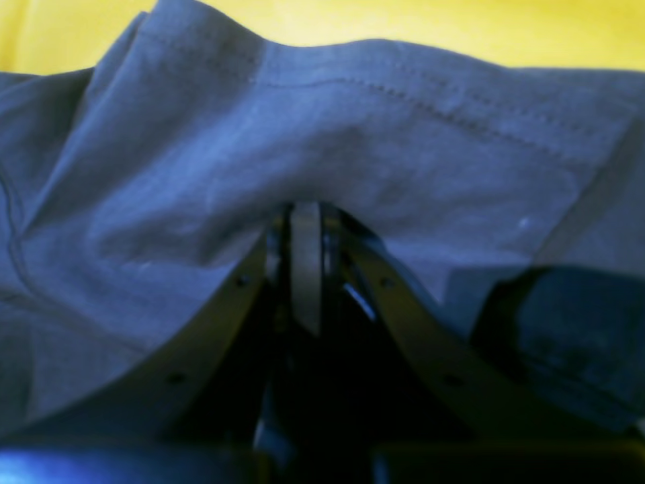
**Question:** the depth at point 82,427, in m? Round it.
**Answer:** 0.05 metres

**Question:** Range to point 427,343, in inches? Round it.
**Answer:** 3 inches

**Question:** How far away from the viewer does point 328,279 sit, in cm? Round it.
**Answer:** 9 centimetres

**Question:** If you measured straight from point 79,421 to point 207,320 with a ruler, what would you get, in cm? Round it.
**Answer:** 3 centimetres

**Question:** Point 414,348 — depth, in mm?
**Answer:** 65 millimetres

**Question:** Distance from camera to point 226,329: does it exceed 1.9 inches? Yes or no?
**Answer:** yes

